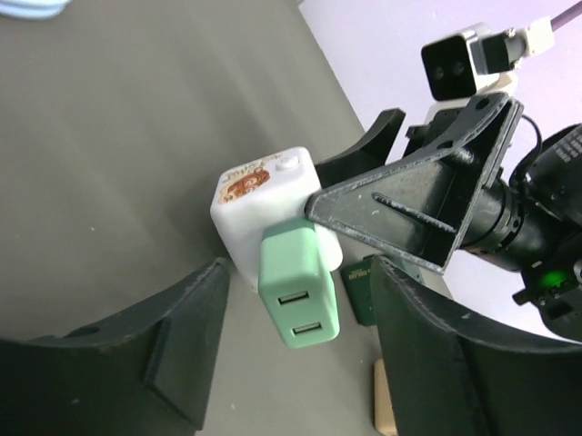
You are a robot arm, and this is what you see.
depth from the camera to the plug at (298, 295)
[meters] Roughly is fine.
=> 0.15
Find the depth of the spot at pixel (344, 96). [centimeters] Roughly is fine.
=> 54
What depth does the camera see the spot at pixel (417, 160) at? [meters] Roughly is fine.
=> 0.18
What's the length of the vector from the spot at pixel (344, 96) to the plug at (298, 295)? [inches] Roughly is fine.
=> 18
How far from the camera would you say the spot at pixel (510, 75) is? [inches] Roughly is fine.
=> 9
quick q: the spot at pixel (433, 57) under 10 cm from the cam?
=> No.
